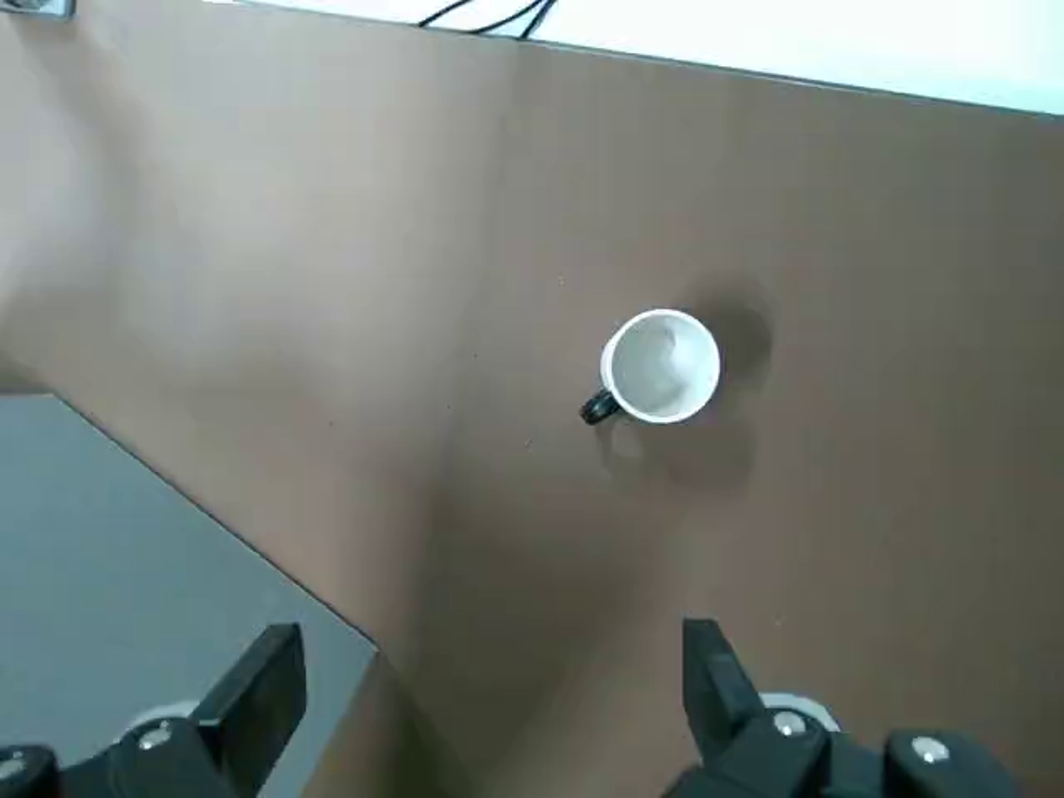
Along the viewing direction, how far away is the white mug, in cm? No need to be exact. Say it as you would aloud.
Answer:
Sixty-two centimetres.
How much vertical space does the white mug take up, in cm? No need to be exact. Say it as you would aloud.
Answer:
Eight centimetres.
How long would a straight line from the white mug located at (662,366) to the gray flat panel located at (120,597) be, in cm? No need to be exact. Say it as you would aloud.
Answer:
Forty-seven centimetres.
